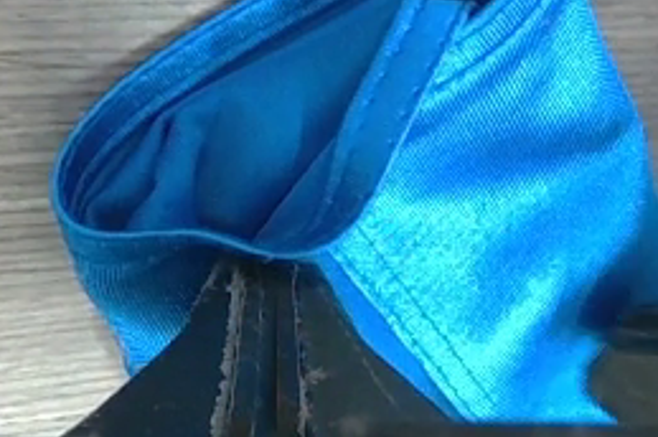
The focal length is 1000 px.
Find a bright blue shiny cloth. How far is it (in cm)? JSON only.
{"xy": [407, 120], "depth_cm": 14.8}
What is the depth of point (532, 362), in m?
0.18
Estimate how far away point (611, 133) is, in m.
0.17
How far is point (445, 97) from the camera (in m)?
0.16
